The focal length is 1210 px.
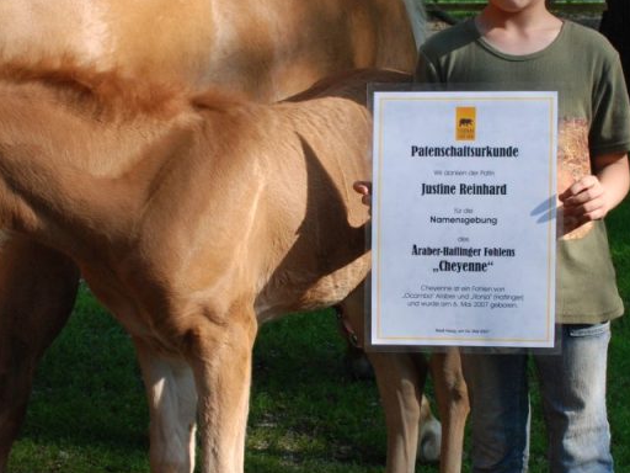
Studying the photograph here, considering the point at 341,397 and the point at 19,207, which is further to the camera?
the point at 341,397

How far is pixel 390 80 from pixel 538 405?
6.92 ft

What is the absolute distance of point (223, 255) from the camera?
2782 millimetres

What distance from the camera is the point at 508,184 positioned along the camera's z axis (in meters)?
2.82

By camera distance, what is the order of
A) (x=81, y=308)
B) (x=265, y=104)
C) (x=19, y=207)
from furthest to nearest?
(x=81, y=308) > (x=265, y=104) > (x=19, y=207)

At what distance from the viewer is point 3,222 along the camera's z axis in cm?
272

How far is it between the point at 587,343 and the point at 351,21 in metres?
1.82

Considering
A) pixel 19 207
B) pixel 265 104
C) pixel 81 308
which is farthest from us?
pixel 81 308

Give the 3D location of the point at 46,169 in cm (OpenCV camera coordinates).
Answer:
(-60, -15, 268)

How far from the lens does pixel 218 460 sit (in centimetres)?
283

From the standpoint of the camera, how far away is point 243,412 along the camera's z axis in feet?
9.30

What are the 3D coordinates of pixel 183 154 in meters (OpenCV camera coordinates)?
(-0.31, -0.19, 2.81)

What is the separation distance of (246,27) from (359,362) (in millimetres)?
2199

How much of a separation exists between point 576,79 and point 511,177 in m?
0.34

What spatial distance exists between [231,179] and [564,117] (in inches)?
32.7

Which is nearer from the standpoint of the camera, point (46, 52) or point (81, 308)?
point (46, 52)

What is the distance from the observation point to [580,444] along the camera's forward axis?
3.09 metres

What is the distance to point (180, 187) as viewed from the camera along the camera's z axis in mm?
2765

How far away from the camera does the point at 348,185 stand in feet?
10.3

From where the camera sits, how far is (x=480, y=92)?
2.80 meters

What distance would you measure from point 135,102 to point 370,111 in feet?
1.83

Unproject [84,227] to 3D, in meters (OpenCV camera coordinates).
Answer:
(-0.53, -0.02, 2.75)

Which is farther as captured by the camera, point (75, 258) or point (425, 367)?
point (425, 367)
